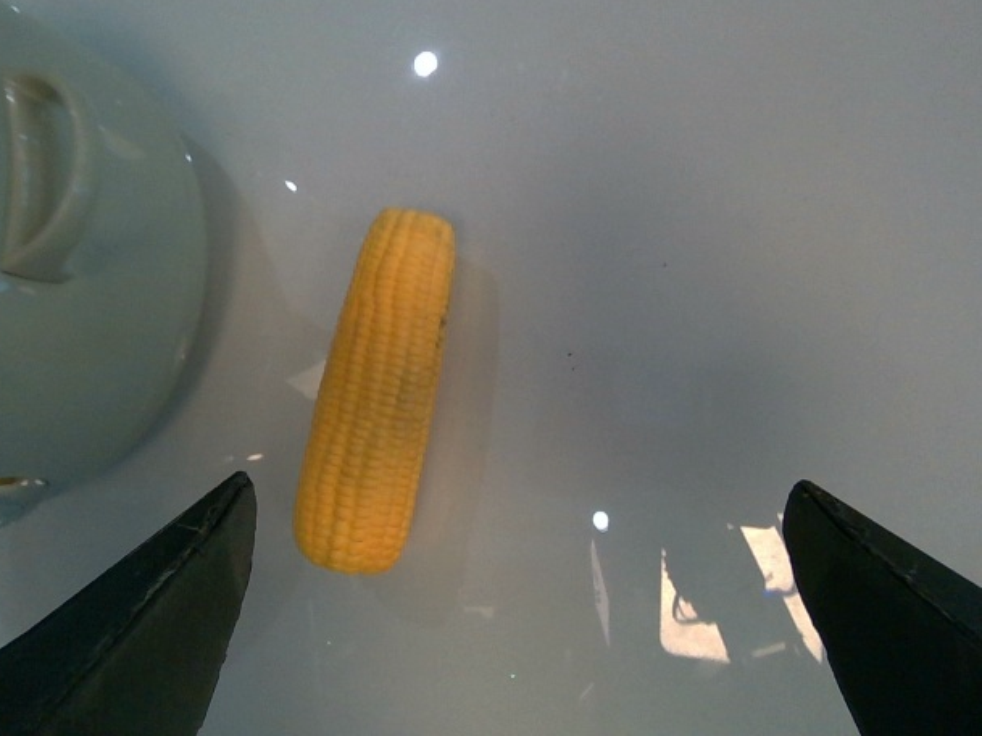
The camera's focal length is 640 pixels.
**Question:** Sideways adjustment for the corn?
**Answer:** left 0.043 m

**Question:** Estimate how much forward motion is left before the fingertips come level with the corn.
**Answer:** around 0.138 m

